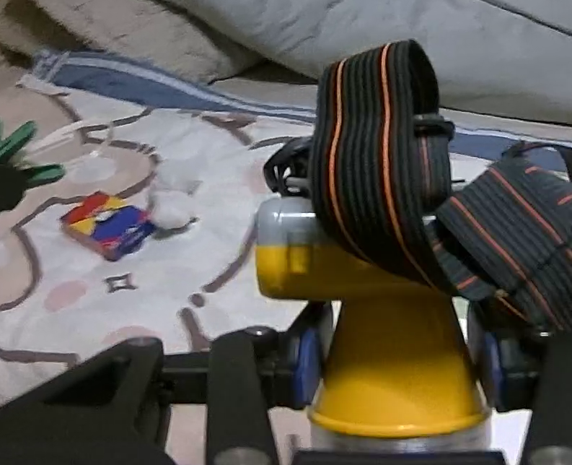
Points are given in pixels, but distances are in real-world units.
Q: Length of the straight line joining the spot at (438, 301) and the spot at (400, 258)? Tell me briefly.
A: That's roughly 0.028 m.
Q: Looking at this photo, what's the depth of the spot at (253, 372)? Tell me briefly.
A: About 0.086 m from the camera.
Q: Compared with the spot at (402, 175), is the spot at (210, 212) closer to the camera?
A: No.
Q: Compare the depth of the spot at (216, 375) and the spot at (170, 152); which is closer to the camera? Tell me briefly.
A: That would be the spot at (216, 375).
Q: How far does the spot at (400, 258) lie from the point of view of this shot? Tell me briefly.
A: Roughly 0.093 m.
